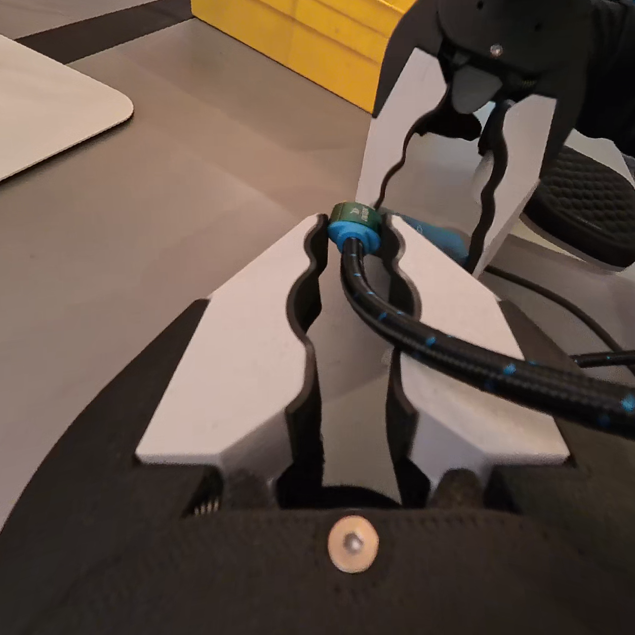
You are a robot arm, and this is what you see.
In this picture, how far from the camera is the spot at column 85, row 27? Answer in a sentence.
Along the camera's viewing axis, the spot at column 85, row 27 is 0.365 m out.
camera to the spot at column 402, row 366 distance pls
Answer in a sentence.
The spot at column 402, row 366 lies at roughly 0.079 m from the camera.
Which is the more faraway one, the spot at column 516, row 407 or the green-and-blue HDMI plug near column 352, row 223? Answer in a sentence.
Of the two, the spot at column 516, row 407 and the green-and-blue HDMI plug near column 352, row 223, the farther is the green-and-blue HDMI plug near column 352, row 223.
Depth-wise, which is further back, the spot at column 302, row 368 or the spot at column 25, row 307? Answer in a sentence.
In this photo, of the spot at column 302, row 368 and the spot at column 25, row 307, the more distant one is the spot at column 25, row 307.
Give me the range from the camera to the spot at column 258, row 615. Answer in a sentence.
In camera coordinates, the spot at column 258, row 615 has a depth of 0.049 m.
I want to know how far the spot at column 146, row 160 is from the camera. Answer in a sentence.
Seen from the camera, the spot at column 146, row 160 lies at a depth of 0.281 m.
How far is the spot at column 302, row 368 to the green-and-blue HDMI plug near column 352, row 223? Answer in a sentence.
A string stretched from the spot at column 302, row 368 to the green-and-blue HDMI plug near column 352, row 223 would measure 0.068 m.
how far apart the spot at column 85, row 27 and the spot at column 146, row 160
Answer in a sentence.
The spot at column 146, row 160 lies at a distance from the spot at column 85, row 27 of about 0.204 m.
